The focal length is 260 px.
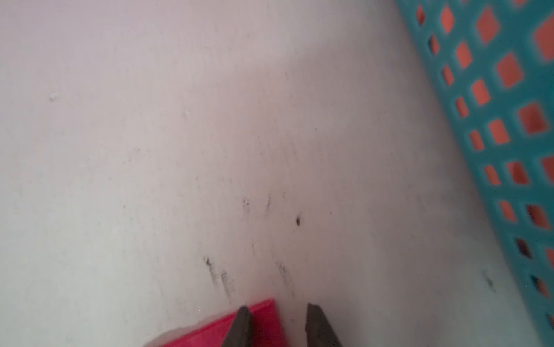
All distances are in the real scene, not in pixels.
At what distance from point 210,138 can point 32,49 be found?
3.96 inches

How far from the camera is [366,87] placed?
4.17 inches

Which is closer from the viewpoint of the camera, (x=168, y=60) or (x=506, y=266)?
(x=506, y=266)

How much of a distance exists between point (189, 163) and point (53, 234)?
2.65 inches

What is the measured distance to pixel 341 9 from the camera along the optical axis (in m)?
0.110

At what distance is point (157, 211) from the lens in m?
0.110

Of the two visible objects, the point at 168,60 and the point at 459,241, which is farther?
the point at 168,60

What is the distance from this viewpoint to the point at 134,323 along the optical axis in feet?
0.349

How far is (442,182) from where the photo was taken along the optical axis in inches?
3.89

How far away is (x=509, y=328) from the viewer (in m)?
0.091

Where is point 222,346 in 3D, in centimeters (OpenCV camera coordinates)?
(-1.6, 4.6, 7.3)

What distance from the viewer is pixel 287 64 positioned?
111 mm

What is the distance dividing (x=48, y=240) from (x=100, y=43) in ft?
0.286

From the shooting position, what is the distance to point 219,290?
0.104 meters

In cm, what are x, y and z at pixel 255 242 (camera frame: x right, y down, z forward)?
(-0.9, 2.6, 10.4)

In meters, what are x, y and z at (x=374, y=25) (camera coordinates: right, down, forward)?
(0.041, -0.058, 0.108)

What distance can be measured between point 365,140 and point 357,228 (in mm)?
33

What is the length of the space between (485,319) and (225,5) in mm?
157

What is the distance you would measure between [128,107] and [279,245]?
88 millimetres

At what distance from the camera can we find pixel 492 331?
9.2 cm
